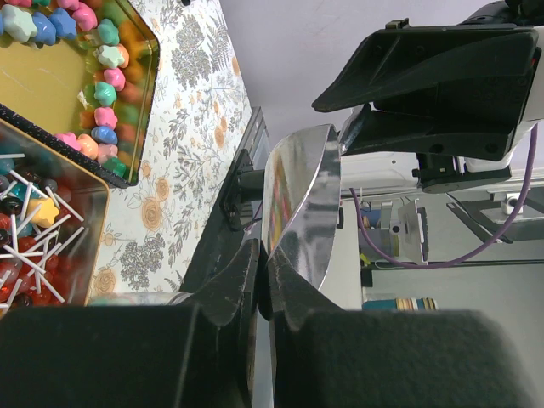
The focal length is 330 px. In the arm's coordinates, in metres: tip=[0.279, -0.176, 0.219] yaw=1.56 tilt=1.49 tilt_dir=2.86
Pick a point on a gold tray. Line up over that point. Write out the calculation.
Gold tray: pixel (48, 81)
Where the gripper would land: left of the image
Gap right in the image ~ 0.009 m
Gap up in the image ~ 0.164 m
Image right, in the arm's axes = (cos(yaw), sin(yaw)) = (cos(1.56), sin(1.56)) = (0.011, 1.000)
Image up, in the arm's axes = (-sin(yaw), cos(yaw)) = (-1.000, 0.011)
Move = gap right * image right + gap up * image up = 0.009 * (0.011, 1.000) + 0.164 * (-1.000, 0.011) = (-0.164, 0.011) m
Goal = tip + move = (0.279, -0.176) + (-0.164, 0.011) = (0.115, -0.165) m
Length of the move = sqrt((-0.164)**2 + 0.011**2) = 0.164 m
Already lined up (within 0.02 m)? 0.164 >= 0.02, so no
